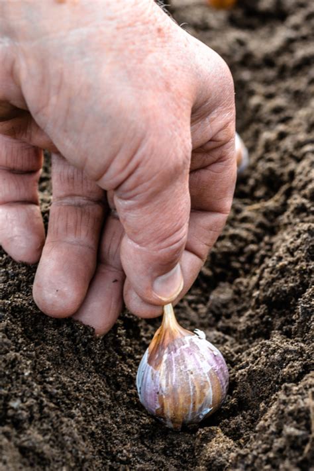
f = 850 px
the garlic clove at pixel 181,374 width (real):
28 millimetres
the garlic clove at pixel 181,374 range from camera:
257 millimetres
